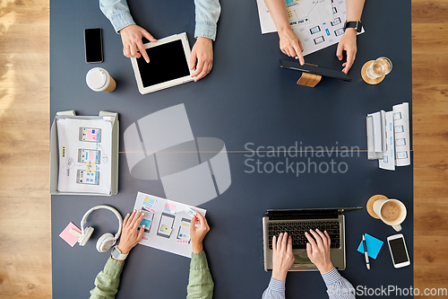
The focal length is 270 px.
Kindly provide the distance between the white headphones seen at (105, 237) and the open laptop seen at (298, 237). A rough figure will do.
770 mm
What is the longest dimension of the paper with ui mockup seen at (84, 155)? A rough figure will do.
293 mm
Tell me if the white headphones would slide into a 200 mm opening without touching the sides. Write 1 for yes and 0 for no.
1
